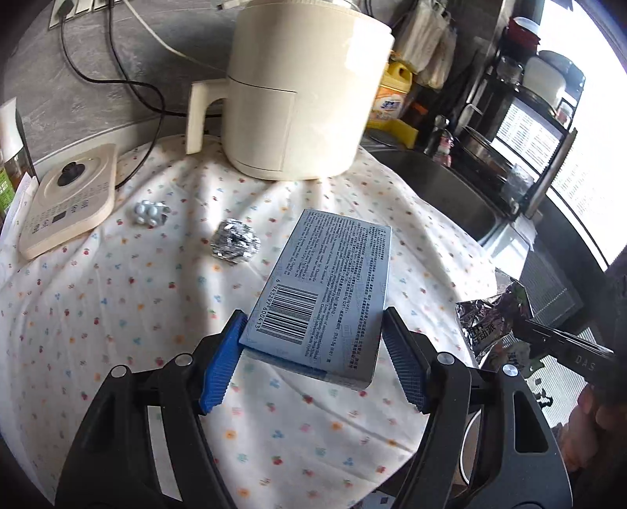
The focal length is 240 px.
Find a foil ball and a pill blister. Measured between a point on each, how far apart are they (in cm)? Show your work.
Foil ball: pixel (234, 244), depth ≈ 20.1 cm
Pill blister: pixel (151, 211), depth ≈ 21.6 cm
Gap in the image plane ≈ 11.4 cm
Depth gap = 21.6 - 20.1 = 1.5 cm
Straight-line distance = √(gap in the image plane² + depth gap²) = √(11.4² + 1.5²) = 11.5 cm
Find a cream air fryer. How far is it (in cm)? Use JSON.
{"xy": [301, 90], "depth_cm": 22.7}
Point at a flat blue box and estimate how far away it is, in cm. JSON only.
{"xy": [329, 282], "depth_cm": 12.5}
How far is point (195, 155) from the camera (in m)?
0.323
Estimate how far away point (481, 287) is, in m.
0.279
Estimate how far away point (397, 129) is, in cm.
58.7
